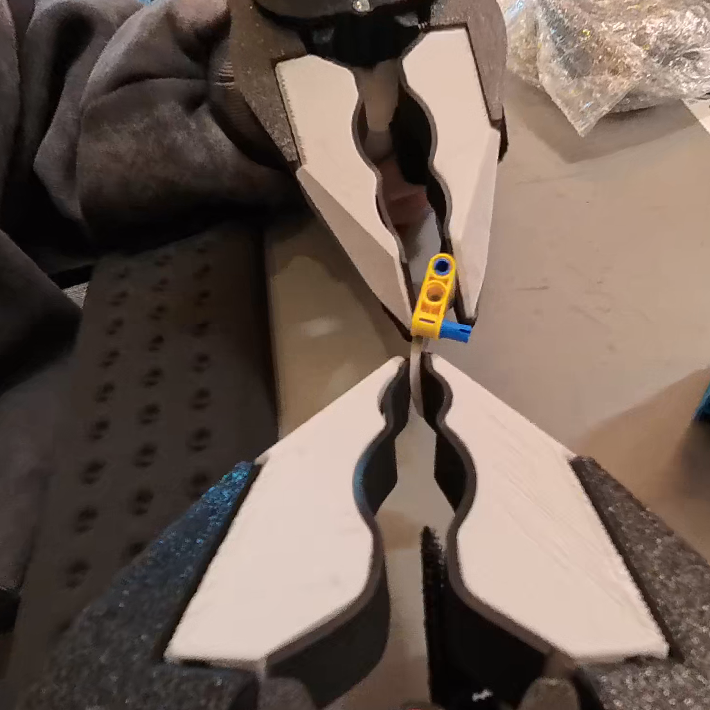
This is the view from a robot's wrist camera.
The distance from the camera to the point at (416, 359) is 14.7 cm.
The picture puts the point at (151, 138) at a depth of 30.4 cm.
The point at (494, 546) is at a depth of 7.3 cm.
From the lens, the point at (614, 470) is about 17.9 cm away.
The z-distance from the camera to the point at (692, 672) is 5.3 cm.
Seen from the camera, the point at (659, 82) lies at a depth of 27.5 cm.
